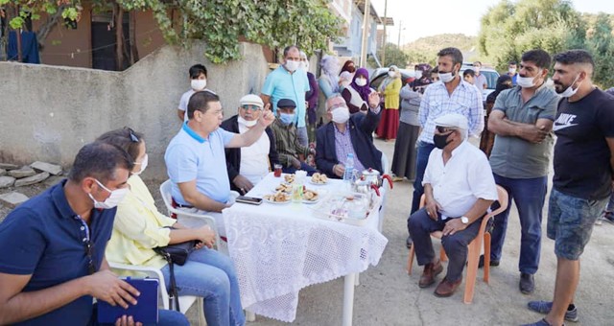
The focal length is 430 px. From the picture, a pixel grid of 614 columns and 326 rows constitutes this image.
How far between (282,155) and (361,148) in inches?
33.2

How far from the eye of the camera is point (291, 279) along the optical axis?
2.80 m

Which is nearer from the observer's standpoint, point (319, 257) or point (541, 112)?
point (319, 257)

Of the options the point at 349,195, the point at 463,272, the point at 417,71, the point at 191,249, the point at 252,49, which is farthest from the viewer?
the point at 417,71

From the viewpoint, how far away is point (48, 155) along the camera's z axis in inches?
209

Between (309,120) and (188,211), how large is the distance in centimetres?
416

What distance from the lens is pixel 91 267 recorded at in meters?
1.83

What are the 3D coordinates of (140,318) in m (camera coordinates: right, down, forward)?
(-0.74, 0.70, 1.91)

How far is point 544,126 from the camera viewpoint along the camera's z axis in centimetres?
337

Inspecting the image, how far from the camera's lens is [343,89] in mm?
7508

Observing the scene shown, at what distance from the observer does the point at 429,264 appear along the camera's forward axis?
12.0ft

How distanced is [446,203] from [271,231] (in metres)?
1.55

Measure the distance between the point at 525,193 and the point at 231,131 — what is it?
2698 millimetres

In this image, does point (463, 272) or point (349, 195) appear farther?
point (463, 272)

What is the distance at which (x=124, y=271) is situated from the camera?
233 cm

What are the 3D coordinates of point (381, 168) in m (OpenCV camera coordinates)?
(0.75, 0.05, 4.29)

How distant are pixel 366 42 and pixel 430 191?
44.5ft

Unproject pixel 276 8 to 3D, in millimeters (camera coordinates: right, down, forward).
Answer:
(-415, -2130, 5871)

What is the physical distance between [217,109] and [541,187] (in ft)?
8.94

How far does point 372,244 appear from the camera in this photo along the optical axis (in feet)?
8.86

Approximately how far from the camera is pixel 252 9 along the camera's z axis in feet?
18.0

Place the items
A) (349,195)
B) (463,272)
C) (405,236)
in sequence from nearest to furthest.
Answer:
(349,195)
(463,272)
(405,236)
